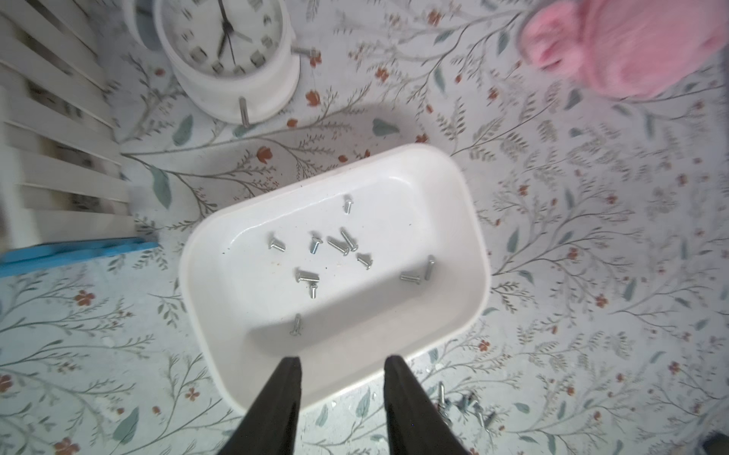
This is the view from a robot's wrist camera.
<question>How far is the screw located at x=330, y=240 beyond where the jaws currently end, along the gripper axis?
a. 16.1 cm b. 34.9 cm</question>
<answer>a. 16.1 cm</answer>
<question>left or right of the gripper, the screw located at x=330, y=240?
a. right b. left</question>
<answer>b. left</answer>
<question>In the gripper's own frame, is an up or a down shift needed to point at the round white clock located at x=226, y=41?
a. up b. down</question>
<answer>a. up</answer>
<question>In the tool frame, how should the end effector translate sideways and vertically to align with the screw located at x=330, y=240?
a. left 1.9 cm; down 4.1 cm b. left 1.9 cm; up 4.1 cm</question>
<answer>a. left 1.9 cm; down 4.1 cm</answer>
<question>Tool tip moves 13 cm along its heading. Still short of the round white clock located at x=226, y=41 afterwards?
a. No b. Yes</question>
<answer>b. Yes</answer>
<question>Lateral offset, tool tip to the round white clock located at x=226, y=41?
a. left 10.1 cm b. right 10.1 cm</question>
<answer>a. left 10.1 cm</answer>
